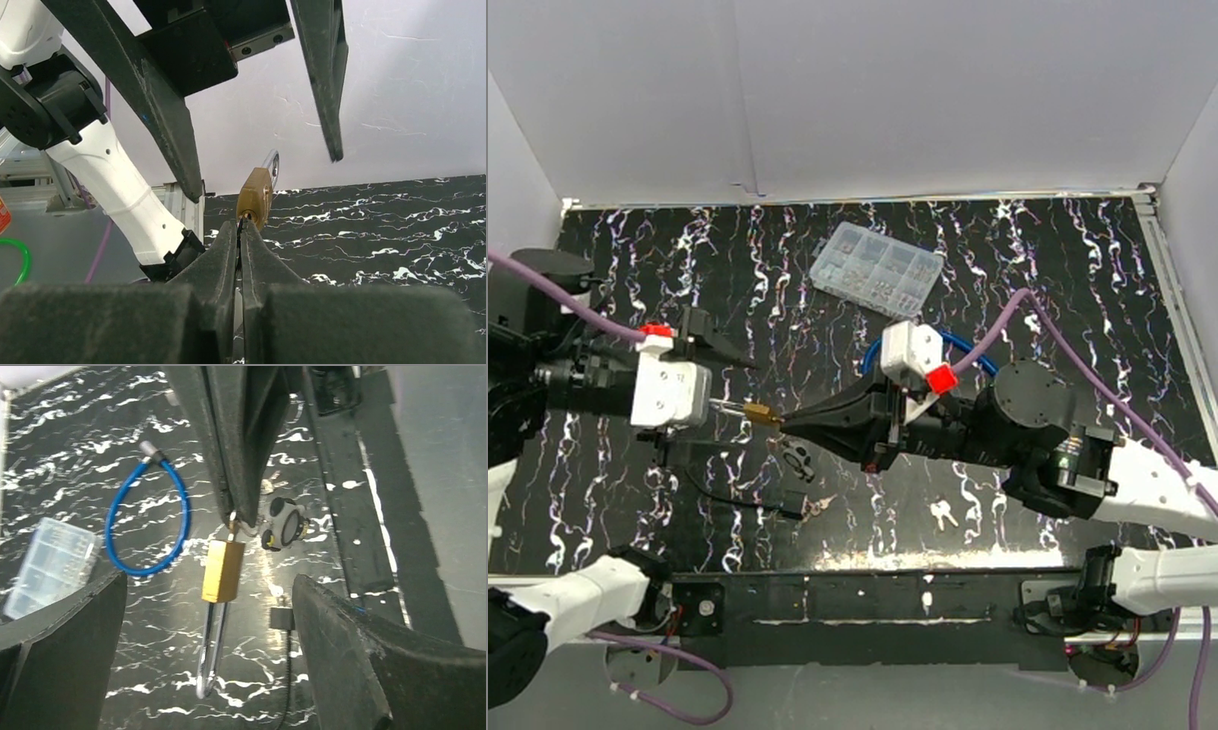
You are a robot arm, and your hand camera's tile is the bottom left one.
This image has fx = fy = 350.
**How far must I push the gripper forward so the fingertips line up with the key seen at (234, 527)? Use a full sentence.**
The fingertips would come level with the key seen at (234, 527) after a forward move of 0.9 inches.

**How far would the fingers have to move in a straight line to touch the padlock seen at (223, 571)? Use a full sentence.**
The gap from the gripper tips to the padlock seen at (223, 571) is around 0.4 inches.

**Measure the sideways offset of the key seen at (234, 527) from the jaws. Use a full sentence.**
Compared with the fingertips, the key seen at (234, 527) sits off to the side by 0.5 inches to the right.

